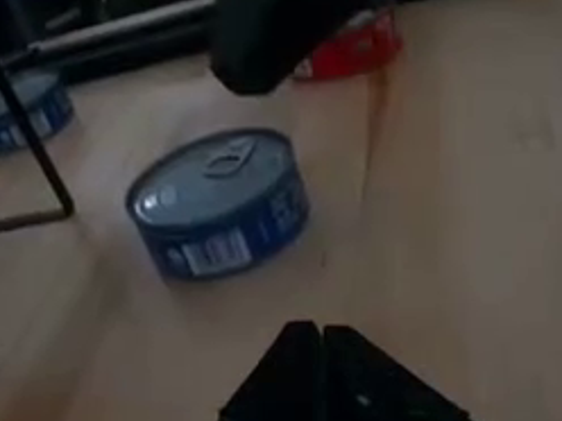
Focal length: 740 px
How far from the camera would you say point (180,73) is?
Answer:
The distance from the camera to point (180,73) comes out to 602 mm.
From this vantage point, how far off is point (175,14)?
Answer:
Point (175,14) lies at roughly 692 mm from the camera.
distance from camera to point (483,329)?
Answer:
The distance from the camera to point (483,329) is 260 mm.
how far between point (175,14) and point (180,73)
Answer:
The estimated distance from point (180,73) to point (175,14) is 116 mm.
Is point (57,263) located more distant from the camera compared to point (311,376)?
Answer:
yes
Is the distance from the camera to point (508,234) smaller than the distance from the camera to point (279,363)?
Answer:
no
